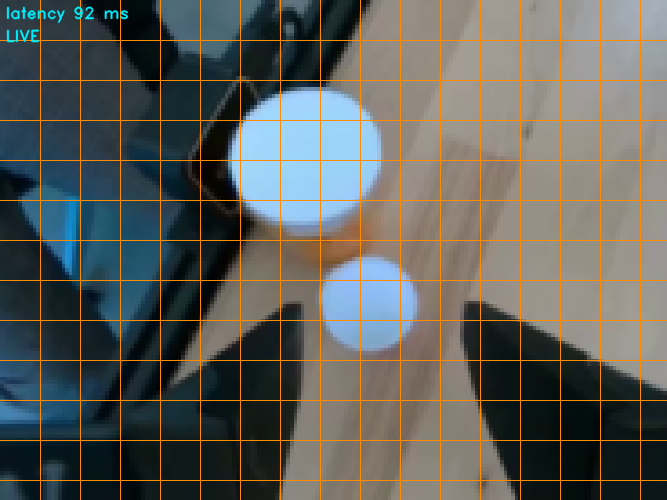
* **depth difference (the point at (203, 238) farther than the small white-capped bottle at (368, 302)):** 3 inches.
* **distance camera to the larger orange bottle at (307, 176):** 5 inches.
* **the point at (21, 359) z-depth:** 26 inches.
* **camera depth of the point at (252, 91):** 7 inches.
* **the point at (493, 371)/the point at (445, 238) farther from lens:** The point at (445, 238).
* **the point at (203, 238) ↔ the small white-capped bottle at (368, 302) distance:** 4 inches.
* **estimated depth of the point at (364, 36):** 9 inches.
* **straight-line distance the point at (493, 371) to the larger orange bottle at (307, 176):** 3 inches.
